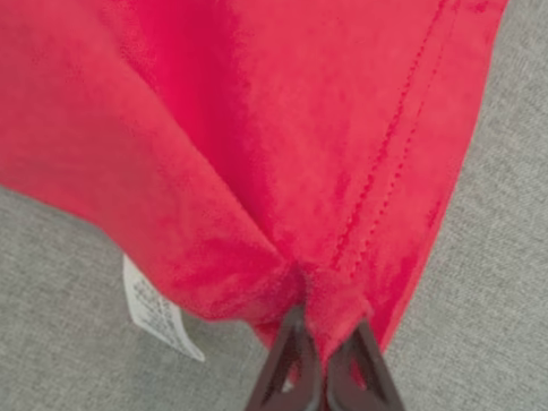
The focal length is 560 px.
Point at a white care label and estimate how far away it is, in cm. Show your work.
Pixel: (152, 308)
Endpoints: (122, 281), (203, 362)
Size in pixels = √((203 - 122)² + (362 - 281)²) = 115 px
Real size ≈ 3.2 cm
Depth = focal length × real size / size in pixels = 560 × 3.2 / 115 = 15.6 cm
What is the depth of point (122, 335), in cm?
16.0
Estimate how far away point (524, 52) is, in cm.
17.2
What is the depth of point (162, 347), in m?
0.161
